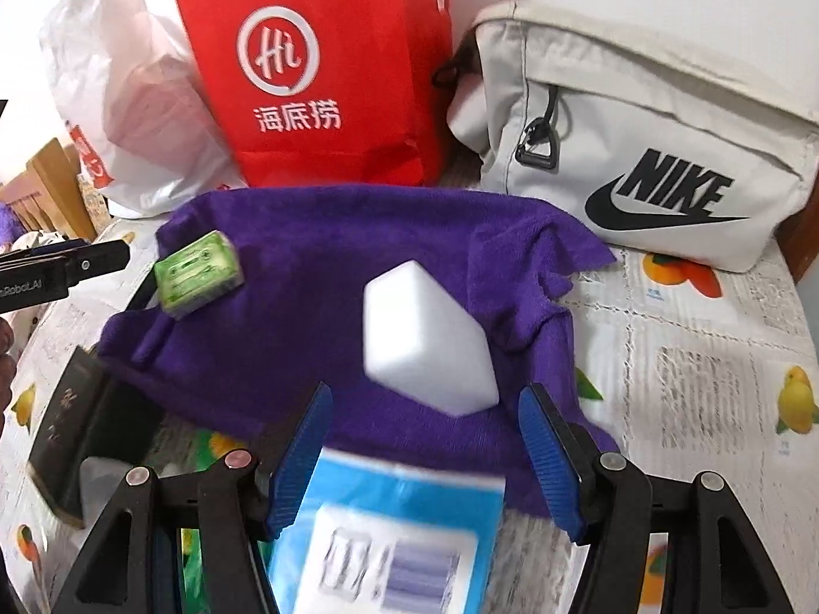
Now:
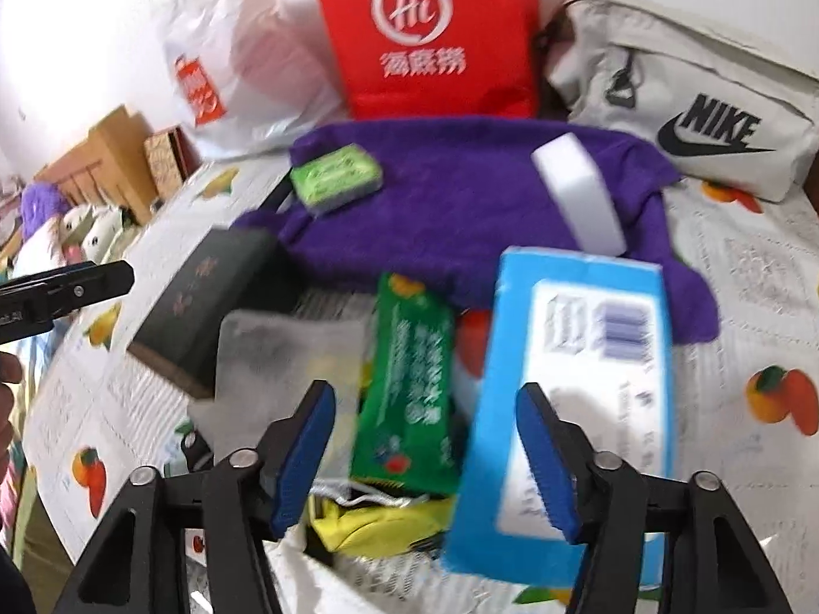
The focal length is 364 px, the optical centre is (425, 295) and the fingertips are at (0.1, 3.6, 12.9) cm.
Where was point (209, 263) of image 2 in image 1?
[69, 395]
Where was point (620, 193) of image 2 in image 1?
[514, 301]
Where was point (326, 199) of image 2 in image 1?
[182, 303]
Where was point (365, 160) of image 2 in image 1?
[223, 253]
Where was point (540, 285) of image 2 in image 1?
[325, 511]
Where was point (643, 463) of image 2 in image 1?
out of view
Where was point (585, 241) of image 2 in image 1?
[428, 401]
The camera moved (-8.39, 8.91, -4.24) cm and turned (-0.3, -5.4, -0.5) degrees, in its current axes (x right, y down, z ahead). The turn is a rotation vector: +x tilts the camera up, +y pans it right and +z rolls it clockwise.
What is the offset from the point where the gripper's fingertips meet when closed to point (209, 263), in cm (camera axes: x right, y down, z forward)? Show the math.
In image 1: (69, 395)
Lens distortion: too large to triangulate
Estimated depth ≈ 21.7 cm
Right of the camera ≈ -14.9 cm
Down from the camera ≈ -2.2 cm
From the fingertips = (right, down, depth) - fingertips = (-14.9, -2.2, 21.7) - (0.1, 3.6, 12.9) = (-15.0, -5.8, 8.8) cm
Would the fingertips close on that exact spot? no
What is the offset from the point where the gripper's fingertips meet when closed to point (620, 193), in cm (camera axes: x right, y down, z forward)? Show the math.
In image 1: (514, 301)
Lens distortion: too large to triangulate
Estimated depth ≈ 26.3 cm
Right of the camera ≈ 16.2 cm
Down from the camera ≈ -8.5 cm
From the fingertips = (right, down, depth) - fingertips = (16.2, -8.5, 26.3) - (0.1, 3.6, 12.9) = (16.1, -12.1, 13.4) cm
Would the fingertips close on that exact spot? no
